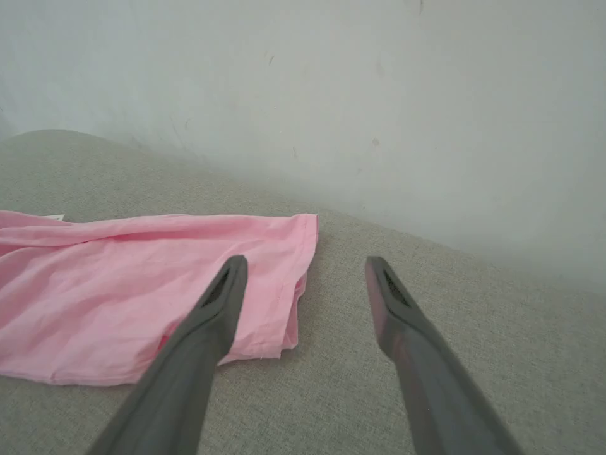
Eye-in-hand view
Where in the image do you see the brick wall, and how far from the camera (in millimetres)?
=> The camera can't see the brick wall from here.
